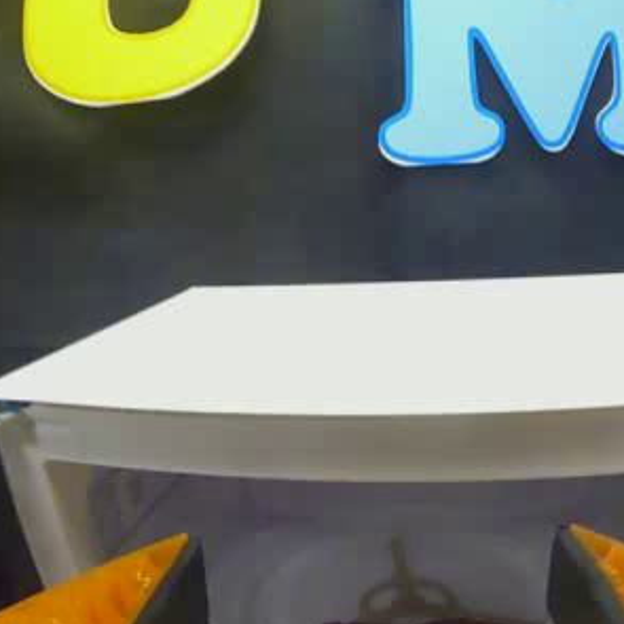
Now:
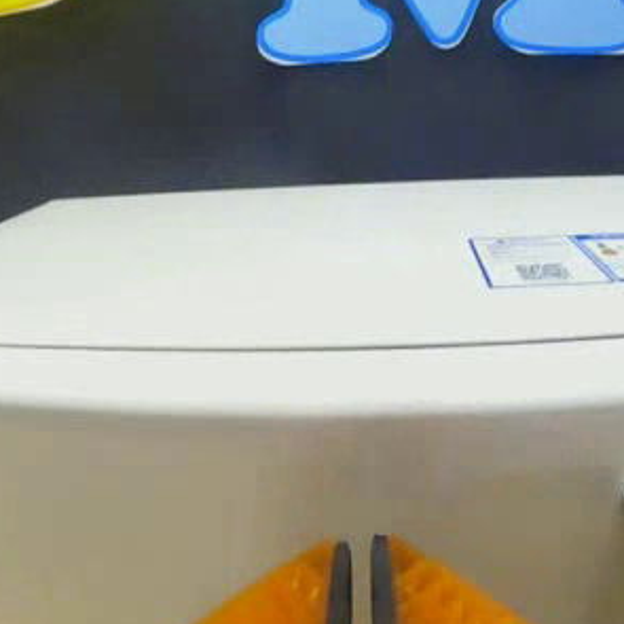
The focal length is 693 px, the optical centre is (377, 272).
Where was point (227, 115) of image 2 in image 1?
[348, 212]
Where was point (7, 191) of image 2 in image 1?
[136, 279]
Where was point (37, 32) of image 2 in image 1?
[158, 122]
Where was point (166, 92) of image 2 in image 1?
[290, 185]
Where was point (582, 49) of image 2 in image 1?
out of view
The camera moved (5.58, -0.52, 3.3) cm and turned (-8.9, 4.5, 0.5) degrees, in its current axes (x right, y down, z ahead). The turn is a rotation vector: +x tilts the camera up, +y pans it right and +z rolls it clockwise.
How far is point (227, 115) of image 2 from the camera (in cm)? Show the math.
Same point in image 1: (348, 212)
Lens distortion: too large to triangulate
Depth: about 58.1 cm
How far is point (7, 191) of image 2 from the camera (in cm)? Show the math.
Same point in image 1: (136, 279)
Lens distortion: too large to triangulate
Depth: about 58.5 cm
